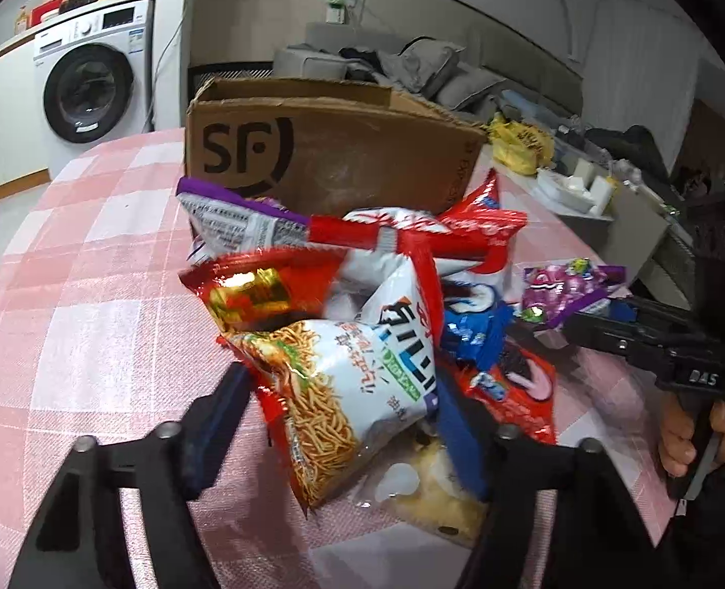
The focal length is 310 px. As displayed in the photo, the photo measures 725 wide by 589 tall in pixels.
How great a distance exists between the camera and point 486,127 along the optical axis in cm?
138.6

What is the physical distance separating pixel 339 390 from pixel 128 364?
18.2 cm

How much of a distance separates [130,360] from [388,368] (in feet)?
0.646

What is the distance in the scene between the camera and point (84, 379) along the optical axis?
158mm

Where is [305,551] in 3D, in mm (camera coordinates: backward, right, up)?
(-129, -28, -146)

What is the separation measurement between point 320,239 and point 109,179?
0.430m

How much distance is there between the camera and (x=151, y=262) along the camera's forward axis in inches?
10.05

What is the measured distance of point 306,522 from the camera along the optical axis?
143 mm

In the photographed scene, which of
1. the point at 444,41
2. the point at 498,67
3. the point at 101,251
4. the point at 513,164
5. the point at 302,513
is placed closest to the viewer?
the point at 302,513

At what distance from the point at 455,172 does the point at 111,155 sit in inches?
24.12

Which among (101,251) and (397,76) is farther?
(397,76)

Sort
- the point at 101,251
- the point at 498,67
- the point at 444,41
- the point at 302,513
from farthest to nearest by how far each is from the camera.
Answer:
the point at 498,67 > the point at 444,41 > the point at 101,251 > the point at 302,513

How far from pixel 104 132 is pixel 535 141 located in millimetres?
2546

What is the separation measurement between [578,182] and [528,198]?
0.842m

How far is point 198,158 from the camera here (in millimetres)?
197

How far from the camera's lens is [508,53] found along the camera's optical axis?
2417 millimetres

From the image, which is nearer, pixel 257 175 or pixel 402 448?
pixel 402 448

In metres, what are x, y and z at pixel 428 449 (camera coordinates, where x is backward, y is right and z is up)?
(-0.165, 0.040, -0.091)

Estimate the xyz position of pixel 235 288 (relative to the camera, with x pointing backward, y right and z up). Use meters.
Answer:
(-0.142, -0.062, 0.003)

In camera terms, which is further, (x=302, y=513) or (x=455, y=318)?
(x=455, y=318)

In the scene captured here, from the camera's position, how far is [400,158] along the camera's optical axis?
268 mm

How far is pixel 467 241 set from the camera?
211 millimetres

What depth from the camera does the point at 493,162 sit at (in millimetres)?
1208
